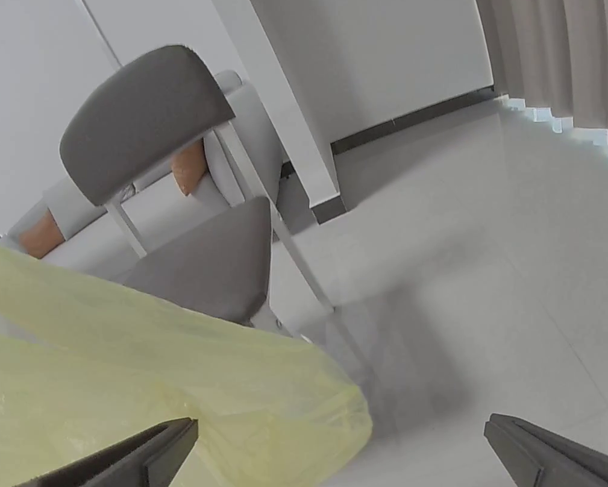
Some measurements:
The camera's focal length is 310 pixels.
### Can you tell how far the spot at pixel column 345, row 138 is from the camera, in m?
Approx. 1.88 metres

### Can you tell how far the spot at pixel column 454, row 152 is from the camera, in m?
Approx. 1.36 metres

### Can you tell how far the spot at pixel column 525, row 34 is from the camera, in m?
Approx. 1.10 metres

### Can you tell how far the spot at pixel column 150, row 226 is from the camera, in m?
Approx. 1.29 metres

